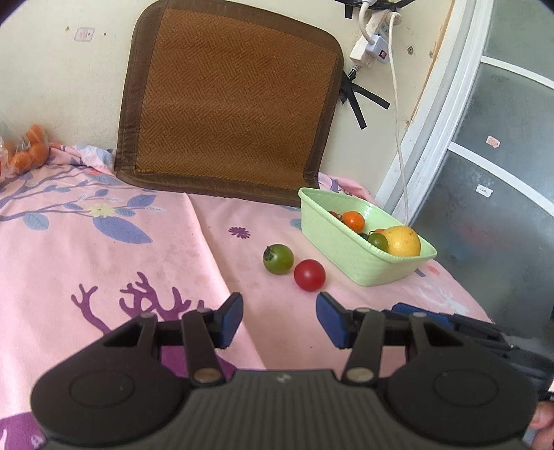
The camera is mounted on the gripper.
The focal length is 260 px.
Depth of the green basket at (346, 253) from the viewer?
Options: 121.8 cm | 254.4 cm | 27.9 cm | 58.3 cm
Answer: 27.9 cm
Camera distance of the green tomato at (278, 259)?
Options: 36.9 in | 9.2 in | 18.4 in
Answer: 9.2 in
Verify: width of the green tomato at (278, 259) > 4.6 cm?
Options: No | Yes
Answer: No
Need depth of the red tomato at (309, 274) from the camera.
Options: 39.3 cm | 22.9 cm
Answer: 22.9 cm
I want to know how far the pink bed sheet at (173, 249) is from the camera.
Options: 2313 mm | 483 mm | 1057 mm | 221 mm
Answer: 221 mm
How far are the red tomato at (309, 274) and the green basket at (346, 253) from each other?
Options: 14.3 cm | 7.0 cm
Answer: 7.0 cm
